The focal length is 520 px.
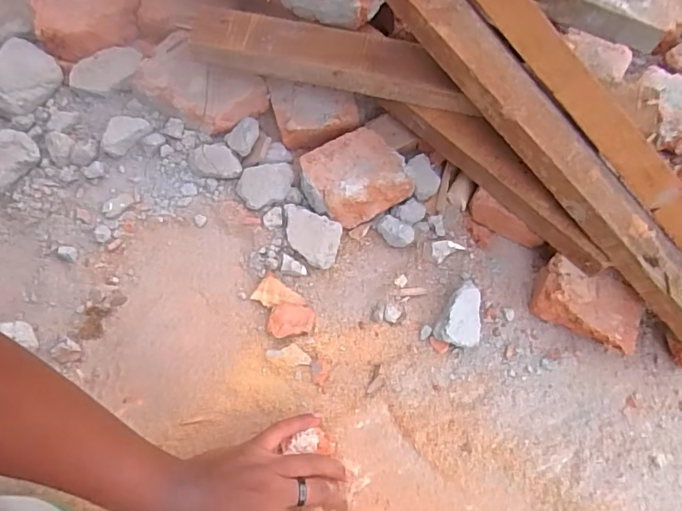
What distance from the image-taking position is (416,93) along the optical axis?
0.579 m

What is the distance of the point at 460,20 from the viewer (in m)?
0.494

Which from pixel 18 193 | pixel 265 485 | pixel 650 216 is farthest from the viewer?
pixel 18 193

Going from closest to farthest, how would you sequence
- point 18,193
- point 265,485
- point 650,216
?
point 265,485
point 650,216
point 18,193

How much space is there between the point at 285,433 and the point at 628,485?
0.351m

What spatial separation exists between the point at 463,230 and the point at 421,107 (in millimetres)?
154

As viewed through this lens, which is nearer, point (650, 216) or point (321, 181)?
point (650, 216)

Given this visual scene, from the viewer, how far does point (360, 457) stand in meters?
0.534

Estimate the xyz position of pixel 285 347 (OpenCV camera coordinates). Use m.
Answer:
(-0.061, 0.100, 0.569)

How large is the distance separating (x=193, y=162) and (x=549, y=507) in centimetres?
55.0

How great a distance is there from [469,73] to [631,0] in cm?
22.5

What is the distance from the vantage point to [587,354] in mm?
579

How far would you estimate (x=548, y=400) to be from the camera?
21.96 inches

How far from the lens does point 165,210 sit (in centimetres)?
63.1

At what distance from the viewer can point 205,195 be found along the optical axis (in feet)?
2.099

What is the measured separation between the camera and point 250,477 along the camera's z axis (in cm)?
44.9

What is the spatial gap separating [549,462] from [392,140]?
0.406 m

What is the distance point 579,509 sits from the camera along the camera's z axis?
1.687 ft

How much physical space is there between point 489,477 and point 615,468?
5.15 inches

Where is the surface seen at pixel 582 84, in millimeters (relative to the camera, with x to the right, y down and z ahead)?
(223, -158, 473)

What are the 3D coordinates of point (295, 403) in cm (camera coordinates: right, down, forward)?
(-4.8, 15.7, 55.5)

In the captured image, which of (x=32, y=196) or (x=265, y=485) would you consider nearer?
(x=265, y=485)

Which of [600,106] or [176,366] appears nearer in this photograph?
[600,106]
